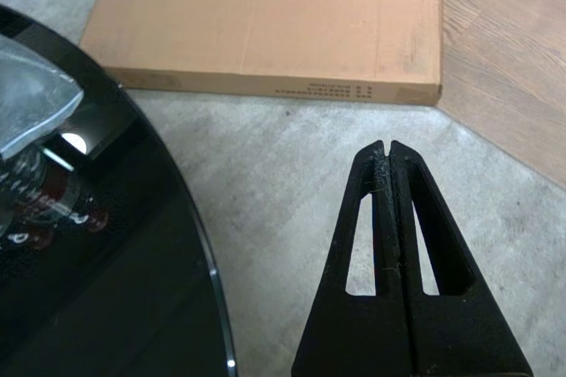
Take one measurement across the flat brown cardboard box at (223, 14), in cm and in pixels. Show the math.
Actual size ≈ 70.1 cm
Edges: (90, 14), (441, 15)
Apparent size = √((441 - 90)² + (15 - 14)²) = 351 px
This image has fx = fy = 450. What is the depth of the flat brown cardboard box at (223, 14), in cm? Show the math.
Depth = focal length · actual size / apparent size = 450 · 70.1 / 351 = 89.9 cm
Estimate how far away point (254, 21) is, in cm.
89.1
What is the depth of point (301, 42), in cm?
86.9
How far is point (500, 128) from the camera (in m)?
0.87
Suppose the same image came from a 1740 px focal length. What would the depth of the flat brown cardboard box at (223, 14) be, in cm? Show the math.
Depth = focal length · actual size / apparent size = 1740 · 70.1 / 351 = 347.5 cm
